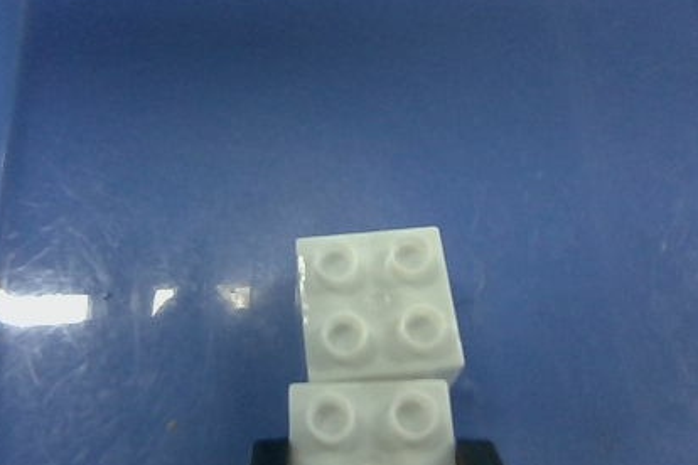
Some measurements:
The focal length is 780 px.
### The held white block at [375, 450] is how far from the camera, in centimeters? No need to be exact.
About 15 cm from the camera.

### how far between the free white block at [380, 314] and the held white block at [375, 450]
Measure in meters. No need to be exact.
It's about 0.03 m.

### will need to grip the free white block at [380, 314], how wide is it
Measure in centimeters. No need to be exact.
Something like 3 cm.

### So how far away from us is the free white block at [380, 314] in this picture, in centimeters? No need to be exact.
Approximately 16 cm.

